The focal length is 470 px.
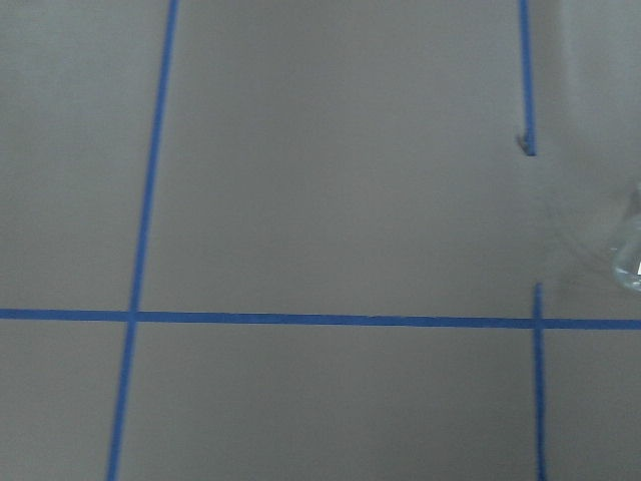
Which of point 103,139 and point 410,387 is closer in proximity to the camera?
point 410,387

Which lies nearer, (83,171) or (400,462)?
(400,462)

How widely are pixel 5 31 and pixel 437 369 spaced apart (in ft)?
1.872

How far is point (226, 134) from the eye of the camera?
48.3cm

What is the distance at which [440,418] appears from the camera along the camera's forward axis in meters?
0.440

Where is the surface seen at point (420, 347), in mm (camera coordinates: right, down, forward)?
(96, 101, 451)

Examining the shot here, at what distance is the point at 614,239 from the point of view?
18.93 inches

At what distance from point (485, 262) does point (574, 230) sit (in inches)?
3.98

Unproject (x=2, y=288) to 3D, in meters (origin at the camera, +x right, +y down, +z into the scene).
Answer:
(-0.305, 0.043, 0.445)

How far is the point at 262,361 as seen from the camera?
0.442m

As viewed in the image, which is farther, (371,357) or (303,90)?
(303,90)

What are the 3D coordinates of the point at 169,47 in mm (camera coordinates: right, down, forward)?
(-162, -210, 499)

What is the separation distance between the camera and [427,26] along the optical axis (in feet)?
1.697

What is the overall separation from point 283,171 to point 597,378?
14.61 inches

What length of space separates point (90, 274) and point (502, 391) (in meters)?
0.413

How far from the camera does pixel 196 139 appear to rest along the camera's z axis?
0.480m

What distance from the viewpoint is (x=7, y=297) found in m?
0.443

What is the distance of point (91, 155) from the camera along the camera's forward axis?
0.473 m

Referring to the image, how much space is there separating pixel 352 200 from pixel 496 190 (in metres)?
0.151

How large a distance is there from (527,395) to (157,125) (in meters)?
0.455

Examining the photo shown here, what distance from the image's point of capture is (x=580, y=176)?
1.613ft
